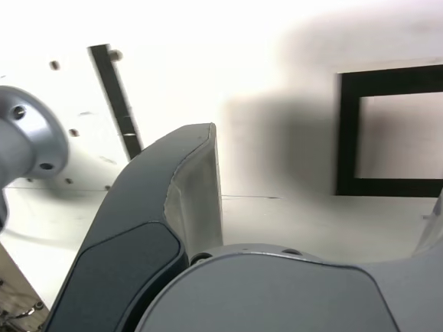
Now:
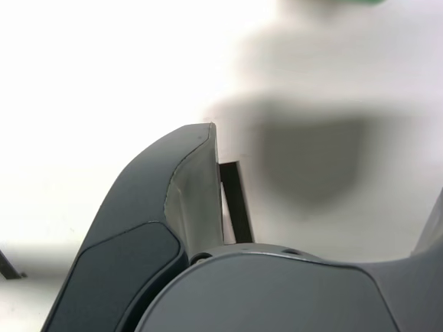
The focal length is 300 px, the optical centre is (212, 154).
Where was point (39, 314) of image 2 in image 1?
hidden
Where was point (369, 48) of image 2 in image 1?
out of view
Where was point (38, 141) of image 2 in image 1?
[238, 14]
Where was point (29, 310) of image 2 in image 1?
hidden
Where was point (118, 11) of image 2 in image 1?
out of view
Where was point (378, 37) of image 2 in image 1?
out of view
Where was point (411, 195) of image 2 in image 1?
out of view
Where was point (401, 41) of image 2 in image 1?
out of view
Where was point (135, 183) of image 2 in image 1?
on the gripper
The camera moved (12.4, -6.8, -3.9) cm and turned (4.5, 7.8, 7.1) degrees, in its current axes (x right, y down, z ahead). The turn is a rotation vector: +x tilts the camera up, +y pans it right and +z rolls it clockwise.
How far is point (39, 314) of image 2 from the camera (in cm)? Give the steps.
Same point in image 1: hidden, so can't triangulate
Depth ≈ 36.5 cm
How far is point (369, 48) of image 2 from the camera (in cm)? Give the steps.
Same point in image 1: out of view, so can't triangulate
Depth ≈ 19.4 cm
